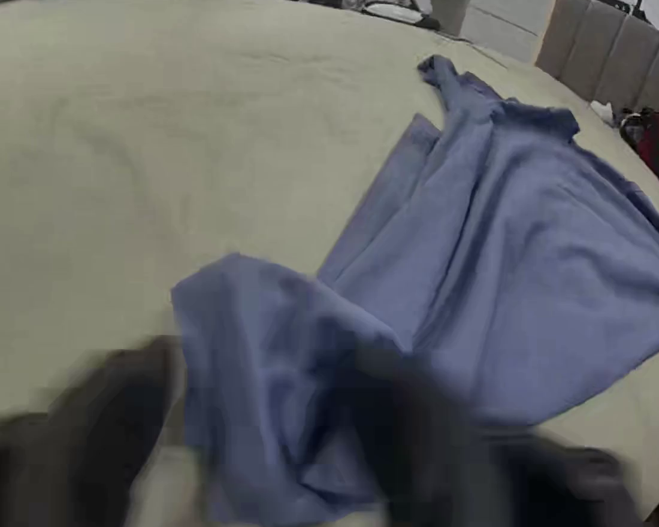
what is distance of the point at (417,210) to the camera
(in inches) Around 8.2 inches
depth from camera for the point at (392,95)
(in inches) Around 14.6 inches
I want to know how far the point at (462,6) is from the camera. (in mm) Around 2445 millimeters
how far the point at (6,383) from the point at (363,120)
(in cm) Around 32.8 centimeters
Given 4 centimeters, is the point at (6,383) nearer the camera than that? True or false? False
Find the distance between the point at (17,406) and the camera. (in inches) Around 3.5 inches
